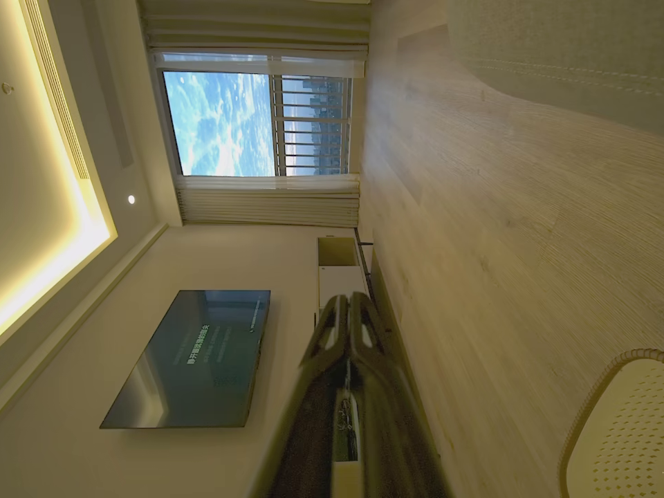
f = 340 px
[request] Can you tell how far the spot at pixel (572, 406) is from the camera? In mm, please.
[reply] 646 millimeters
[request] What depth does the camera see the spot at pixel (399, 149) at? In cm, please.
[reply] 203.5 centimeters
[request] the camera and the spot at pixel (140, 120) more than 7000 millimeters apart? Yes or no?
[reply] No
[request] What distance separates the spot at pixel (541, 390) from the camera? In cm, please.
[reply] 75.0 centimeters
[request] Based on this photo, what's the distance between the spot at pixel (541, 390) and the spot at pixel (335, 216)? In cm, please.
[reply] 323.7 centimeters
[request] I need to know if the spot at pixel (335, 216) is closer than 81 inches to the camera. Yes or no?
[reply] No
